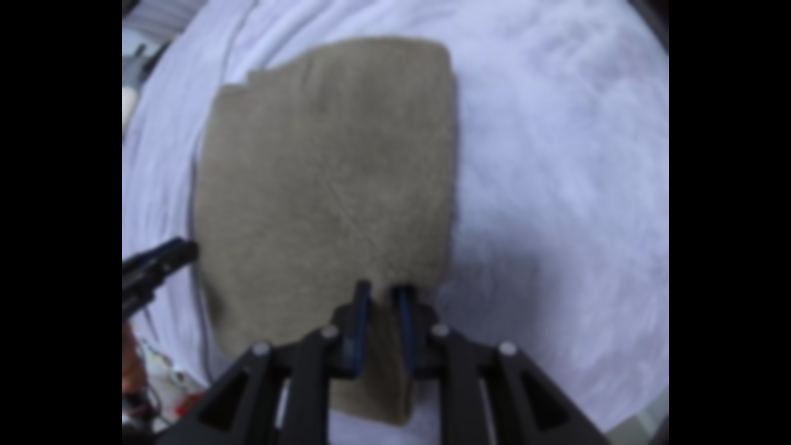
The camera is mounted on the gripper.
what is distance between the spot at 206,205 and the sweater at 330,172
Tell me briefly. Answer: Close to 0.134 metres.
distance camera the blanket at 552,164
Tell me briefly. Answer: 0.117 metres, roughly.
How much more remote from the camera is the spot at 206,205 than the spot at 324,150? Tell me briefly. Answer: Something like 0.023 metres.
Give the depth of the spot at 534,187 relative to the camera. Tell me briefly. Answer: Roughly 0.120 metres.
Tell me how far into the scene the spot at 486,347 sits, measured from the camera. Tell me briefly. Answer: Roughly 0.070 metres.
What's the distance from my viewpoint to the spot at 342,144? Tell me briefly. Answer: It's about 0.124 metres away.
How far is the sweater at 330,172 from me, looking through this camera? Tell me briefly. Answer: About 0.124 metres.
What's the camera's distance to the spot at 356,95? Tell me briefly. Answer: Estimated at 0.123 metres.
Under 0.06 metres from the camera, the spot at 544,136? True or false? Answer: False.
